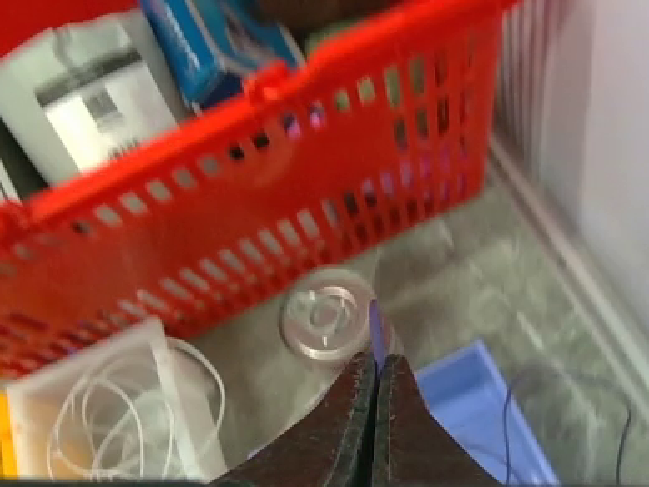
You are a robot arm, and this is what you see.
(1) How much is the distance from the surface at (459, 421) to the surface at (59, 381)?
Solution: 28.6 centimetres
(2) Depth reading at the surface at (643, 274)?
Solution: 44.0 centimetres
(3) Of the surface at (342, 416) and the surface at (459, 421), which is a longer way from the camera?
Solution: the surface at (459, 421)
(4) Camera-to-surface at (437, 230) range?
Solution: 53.7 centimetres
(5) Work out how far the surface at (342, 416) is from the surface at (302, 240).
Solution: 38.0 centimetres
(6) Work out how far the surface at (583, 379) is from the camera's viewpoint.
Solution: 44.7 centimetres
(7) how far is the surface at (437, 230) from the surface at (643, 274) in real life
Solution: 16.6 centimetres
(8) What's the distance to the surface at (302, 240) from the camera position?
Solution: 48.2 centimetres
